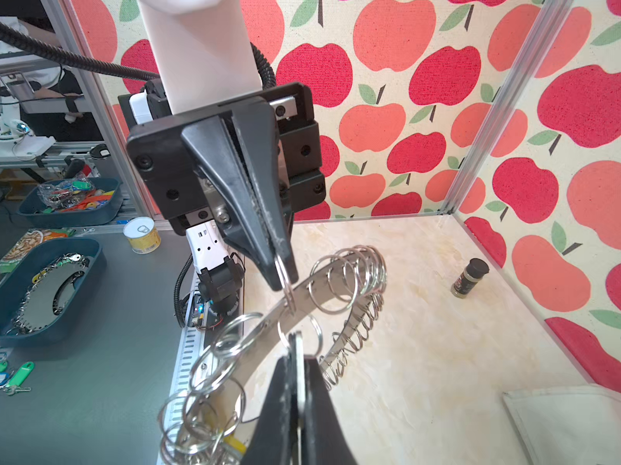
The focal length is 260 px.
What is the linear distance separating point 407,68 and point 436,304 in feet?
1.80

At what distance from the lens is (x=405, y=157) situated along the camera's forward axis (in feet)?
2.66

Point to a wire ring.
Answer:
(283, 274)

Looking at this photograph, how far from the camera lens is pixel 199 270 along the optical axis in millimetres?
493

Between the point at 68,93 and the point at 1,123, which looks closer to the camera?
the point at 68,93

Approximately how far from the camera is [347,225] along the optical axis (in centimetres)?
84.3

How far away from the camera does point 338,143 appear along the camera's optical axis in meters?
0.74

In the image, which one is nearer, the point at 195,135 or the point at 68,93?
the point at 195,135

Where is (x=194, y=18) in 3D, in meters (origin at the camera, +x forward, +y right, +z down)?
(0.110, -0.052, -0.090)

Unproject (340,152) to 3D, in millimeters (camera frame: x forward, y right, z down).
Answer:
(759, 86, -219)

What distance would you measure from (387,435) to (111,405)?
0.50 m

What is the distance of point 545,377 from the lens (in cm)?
58.1

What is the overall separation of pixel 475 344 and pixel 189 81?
2.360 ft

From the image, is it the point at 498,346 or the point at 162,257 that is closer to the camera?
the point at 498,346

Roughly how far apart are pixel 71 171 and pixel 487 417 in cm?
125.5

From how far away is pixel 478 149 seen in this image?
81.8cm

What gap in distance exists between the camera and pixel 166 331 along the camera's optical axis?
562 millimetres

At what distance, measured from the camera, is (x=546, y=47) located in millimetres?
635
